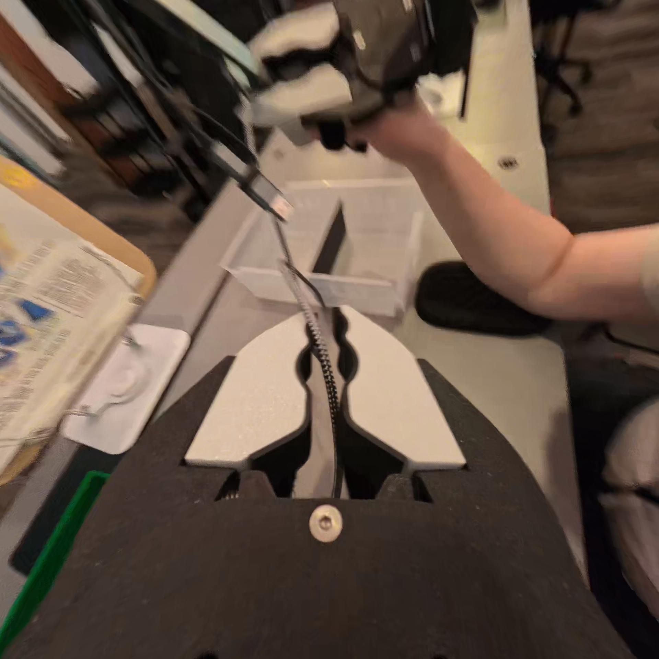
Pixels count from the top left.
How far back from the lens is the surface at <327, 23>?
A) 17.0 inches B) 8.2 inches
B
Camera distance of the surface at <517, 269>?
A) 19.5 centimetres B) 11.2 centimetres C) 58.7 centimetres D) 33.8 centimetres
D
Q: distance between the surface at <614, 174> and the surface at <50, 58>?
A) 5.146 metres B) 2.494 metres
A
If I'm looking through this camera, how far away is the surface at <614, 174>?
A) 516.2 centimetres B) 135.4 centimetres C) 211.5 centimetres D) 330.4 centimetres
B
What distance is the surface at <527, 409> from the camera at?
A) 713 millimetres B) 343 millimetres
B
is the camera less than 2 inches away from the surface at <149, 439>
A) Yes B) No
B
